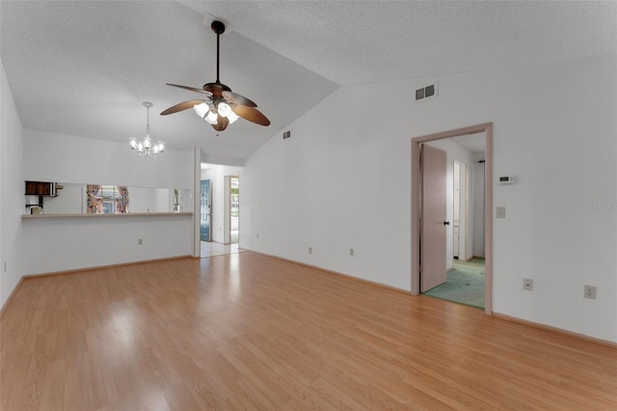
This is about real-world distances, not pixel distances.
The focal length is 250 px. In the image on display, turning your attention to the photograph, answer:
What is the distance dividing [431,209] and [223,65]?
11.3 feet

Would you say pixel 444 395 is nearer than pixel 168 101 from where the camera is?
Yes

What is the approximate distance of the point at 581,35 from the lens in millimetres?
2053

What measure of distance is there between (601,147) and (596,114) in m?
0.30

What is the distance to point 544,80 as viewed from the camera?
98.6 inches

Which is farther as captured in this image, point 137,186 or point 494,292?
point 137,186

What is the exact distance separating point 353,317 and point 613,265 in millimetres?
2337

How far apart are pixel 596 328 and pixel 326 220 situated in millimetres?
3330

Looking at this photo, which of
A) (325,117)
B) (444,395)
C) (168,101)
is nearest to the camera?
(444,395)

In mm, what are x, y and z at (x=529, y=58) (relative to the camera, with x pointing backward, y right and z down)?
(-2477, 2150, -1429)

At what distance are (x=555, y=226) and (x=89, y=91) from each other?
18.5 ft

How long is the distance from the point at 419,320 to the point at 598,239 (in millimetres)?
1727

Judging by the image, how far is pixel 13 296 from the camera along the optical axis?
3.26 metres

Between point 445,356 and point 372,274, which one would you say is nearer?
point 445,356

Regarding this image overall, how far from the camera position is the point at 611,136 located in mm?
2217

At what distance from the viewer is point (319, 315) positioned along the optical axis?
2824 millimetres

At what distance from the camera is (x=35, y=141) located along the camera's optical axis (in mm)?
4203

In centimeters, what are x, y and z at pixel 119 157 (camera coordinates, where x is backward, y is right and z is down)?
(-498, -371, -93)

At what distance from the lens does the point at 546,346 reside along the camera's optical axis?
7.22 ft

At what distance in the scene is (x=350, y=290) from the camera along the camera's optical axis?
361 cm

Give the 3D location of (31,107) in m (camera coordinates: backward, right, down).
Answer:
(-3.59, -3.90, -1.38)

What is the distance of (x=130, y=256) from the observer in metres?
5.07

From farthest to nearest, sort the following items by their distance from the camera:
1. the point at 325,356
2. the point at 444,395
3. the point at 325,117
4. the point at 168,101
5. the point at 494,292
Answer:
the point at 325,117 → the point at 168,101 → the point at 494,292 → the point at 325,356 → the point at 444,395
